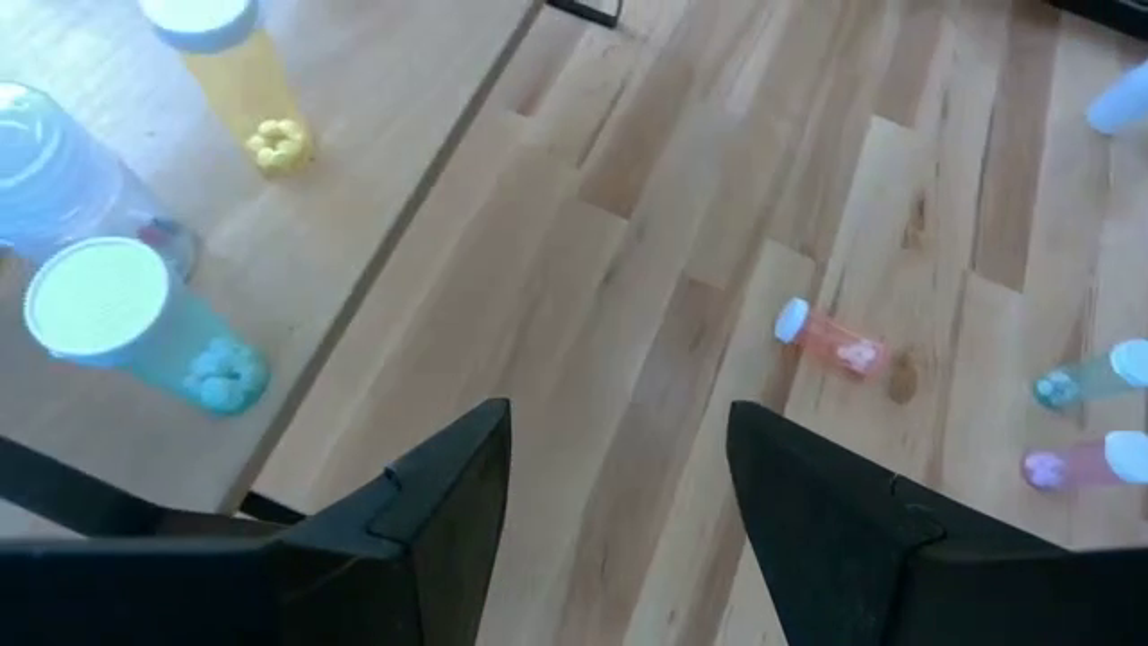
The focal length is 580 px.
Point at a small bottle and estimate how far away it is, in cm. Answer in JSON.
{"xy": [208, 27], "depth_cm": 14.3}
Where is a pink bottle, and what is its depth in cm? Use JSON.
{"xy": [1098, 463], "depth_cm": 30.1}
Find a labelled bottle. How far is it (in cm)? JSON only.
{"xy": [1105, 375], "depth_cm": 32.2}
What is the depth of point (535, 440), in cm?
32.1
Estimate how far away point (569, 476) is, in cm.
31.6
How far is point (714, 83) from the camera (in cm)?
42.9
